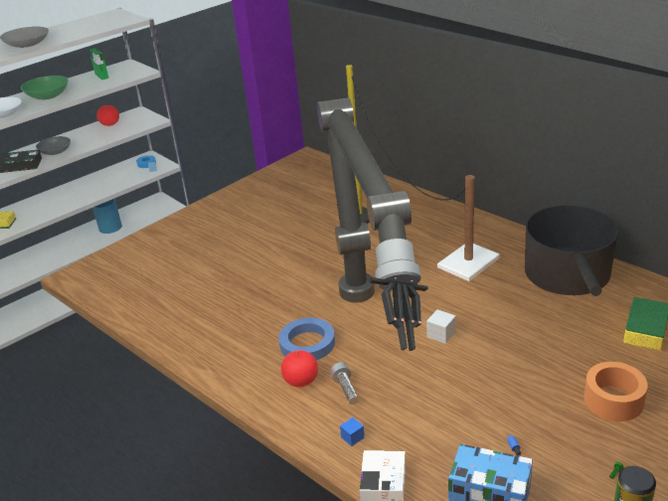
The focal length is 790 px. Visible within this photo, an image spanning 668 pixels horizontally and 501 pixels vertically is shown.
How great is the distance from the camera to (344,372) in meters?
1.52

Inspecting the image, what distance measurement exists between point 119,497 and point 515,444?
1.28m

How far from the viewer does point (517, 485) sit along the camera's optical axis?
1213 millimetres

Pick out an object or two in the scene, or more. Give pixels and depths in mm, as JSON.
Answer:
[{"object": "box", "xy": [489, 475], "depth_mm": 1234}, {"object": "sponge", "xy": [646, 323], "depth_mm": 1548}]

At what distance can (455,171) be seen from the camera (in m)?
2.05

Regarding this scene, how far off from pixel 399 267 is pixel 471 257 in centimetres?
57.0

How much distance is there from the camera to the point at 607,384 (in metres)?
1.46

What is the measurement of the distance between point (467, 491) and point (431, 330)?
16.98 inches

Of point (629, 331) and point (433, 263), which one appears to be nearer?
point (629, 331)

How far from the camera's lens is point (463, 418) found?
142.9 cm

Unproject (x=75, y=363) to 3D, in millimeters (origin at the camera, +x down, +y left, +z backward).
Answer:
(378, 866, -2693)

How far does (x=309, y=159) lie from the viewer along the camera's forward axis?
2.37 m

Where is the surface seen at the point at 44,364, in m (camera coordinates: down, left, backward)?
(0.382, 0.970, -2.703)

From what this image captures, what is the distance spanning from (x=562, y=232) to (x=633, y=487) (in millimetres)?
839

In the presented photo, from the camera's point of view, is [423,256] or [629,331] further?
[423,256]

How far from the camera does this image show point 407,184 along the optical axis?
7.196 feet

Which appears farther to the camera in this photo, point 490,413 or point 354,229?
point 354,229

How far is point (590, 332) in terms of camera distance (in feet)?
5.25
